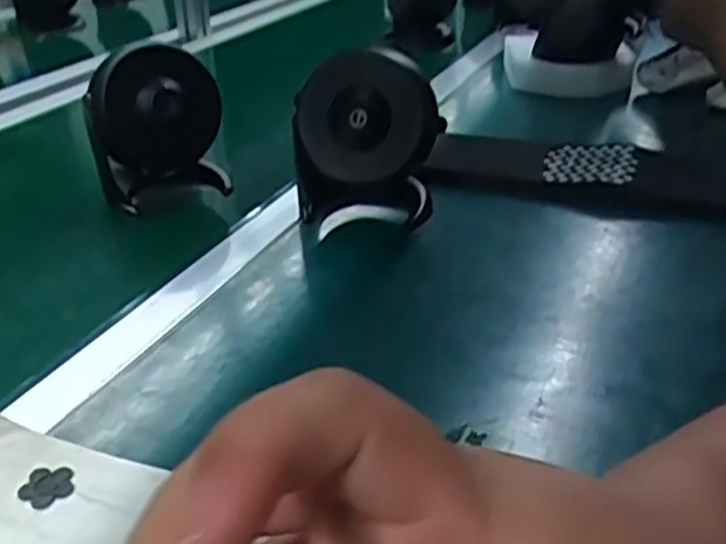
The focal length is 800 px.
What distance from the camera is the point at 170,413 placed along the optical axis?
0.453 meters

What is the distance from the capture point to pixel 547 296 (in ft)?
1.802

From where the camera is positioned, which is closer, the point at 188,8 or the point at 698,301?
the point at 698,301

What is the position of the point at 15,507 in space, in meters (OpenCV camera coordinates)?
(-0.169, 0.115, 0.387)

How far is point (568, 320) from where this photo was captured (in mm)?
521

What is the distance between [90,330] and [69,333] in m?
0.015

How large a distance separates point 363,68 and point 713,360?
1.101 feet

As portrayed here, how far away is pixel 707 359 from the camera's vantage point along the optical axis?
492mm

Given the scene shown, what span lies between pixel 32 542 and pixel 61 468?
0.152 ft

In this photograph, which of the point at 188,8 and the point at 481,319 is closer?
the point at 481,319

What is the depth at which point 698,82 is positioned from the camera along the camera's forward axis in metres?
0.956

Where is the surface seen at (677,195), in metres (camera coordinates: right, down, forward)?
(0.265, -0.065, 0.676)

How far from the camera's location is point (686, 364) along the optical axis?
0.482m

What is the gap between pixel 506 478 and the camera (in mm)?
150

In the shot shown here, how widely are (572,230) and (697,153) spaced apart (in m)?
0.191

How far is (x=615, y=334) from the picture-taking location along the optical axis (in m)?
0.505

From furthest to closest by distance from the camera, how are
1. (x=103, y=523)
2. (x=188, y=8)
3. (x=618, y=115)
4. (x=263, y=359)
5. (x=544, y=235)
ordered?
1. (x=188, y=8)
2. (x=618, y=115)
3. (x=544, y=235)
4. (x=263, y=359)
5. (x=103, y=523)

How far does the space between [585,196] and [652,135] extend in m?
0.222

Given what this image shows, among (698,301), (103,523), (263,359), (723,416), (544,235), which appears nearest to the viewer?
(723,416)

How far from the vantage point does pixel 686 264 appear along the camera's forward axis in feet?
1.972

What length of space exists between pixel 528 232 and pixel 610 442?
25.4 centimetres

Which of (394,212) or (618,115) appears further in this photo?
(618,115)

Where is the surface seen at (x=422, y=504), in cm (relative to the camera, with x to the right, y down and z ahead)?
(1.0, 4.0, 13.6)
